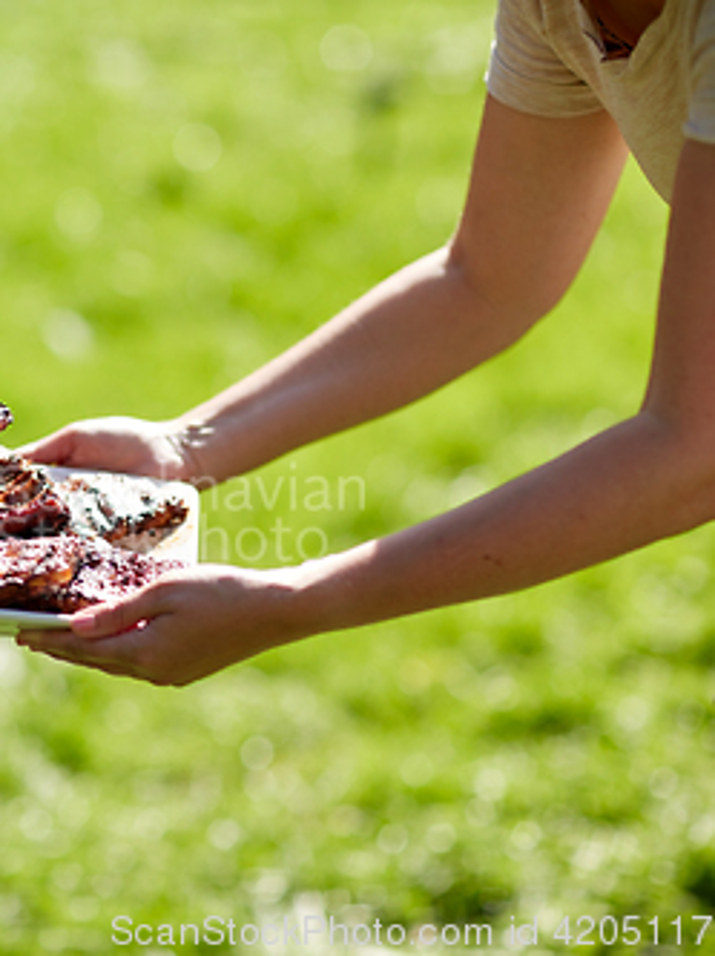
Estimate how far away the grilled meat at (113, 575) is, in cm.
314.7
